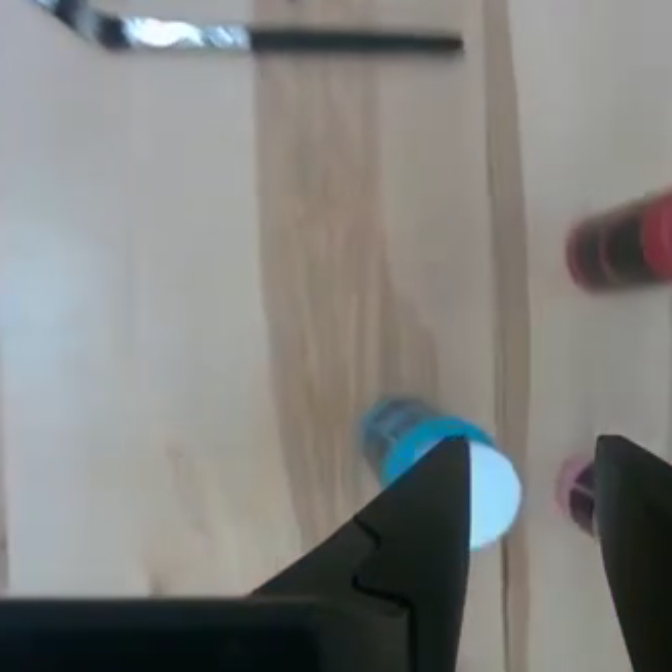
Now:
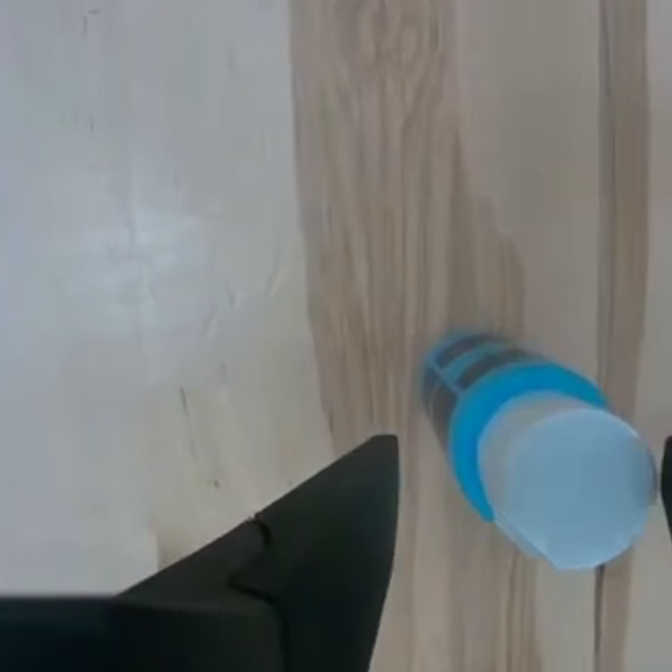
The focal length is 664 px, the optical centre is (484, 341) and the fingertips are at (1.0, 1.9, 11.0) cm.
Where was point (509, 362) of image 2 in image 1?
[427, 418]
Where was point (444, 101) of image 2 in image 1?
[374, 228]
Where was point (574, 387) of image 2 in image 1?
[479, 435]
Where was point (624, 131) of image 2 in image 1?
[508, 243]
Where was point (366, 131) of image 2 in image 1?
[316, 252]
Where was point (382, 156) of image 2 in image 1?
[329, 268]
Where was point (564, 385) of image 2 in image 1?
[471, 434]
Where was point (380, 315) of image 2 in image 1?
[328, 388]
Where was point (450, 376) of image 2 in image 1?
[385, 429]
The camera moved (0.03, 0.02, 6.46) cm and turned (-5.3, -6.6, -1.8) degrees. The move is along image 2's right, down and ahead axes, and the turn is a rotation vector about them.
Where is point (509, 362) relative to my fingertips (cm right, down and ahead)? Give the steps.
Same point in image 1: (427, 418)
Lens distortion: small
Without the rotation = (427, 418) rotated by (5.3, 6.6, 1.8) degrees = (502, 355)
Parallax in x = 502 - 509 = -7 px, too small to triangulate
Depth ~ 14.3 cm
Right of the camera = (x - centre x) * depth / focal length = (509 - 484) * 14.3 / 664 = 0.5 cm
Down from the camera = (y - centre y) * depth / focal length = (362 - 341) * 14.3 / 664 = 0.5 cm
Offset = (right, down, depth) - fingertips = (0.5, 0.5, 14.3) - (1.0, 1.9, 11.0) = (-0.5, -1.4, 3.3) cm
Between the fingers? no
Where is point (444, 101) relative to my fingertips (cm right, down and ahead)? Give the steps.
Same point in image 1: (374, 228)
Lens distortion: small
Without the rotation = (374, 228) rotated by (5.3, 6.6, 1.8) degrees = (455, 163)
Parallax in y = 163 - 101 = 62 px
Pixels from centre = 163 - 341 = -178 px
Depth = (focal length * move down - pixels from centre * move ahead) / parallax = (664 * 0.02 - (-178) * 6.46) / 62 = (13.28 - (-1149.88)) / 62 = 1163.16 / 62 = 18.8 cm
Right of the camera = (x - centre x) * depth / focal length = (444 - 484) * 18.8 / 664 = -1.1 cm
Down from the camera = (y - centre y) * depth / focal length = (101 - 341) * 18.8 / 664 = -6.8 cm
Offset = (right, down, depth) - fingertips = (-1.1, -6.8, 18.8) - (1.0, 1.9, 11.0) = (-2.1, -8.7, 7.8) cm
Between the fingers? no
